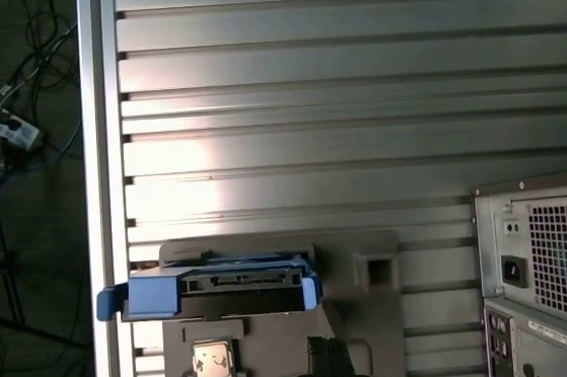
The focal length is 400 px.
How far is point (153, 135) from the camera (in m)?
0.379
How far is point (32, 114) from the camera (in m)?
1.206
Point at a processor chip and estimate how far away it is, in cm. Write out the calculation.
Location: (212, 356)
Edge pixels: (192, 362), (232, 360)
Span in pixels = √((232 - 192)² + (362 - 360)²) = 40 px
Real span ≈ 3.5 cm
Distance = focal length · real span / span in pixels = 400 · 3.5 / 40 = 35.0 cm
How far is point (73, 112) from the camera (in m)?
1.210
